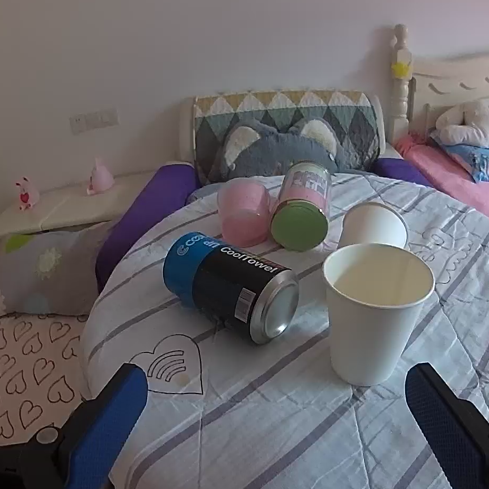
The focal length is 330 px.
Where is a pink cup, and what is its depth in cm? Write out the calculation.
Pixel: (242, 207)
Opposite edges: (218, 213), (272, 213)
Size in pixels = 272 - 218 = 54 px
Real size ~ 6.2 cm
Depth = focal length * real size / size in pixels = 330 * 6.2 / 54 = 37.9 cm
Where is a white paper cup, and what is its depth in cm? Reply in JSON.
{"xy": [376, 312], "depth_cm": 17.3}
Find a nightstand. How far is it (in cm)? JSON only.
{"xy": [65, 207], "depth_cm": 114.7}
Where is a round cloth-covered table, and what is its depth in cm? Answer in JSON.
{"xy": [281, 444], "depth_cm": 19.3}
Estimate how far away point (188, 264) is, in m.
0.268
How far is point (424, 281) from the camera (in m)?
0.197
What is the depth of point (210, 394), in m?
0.225
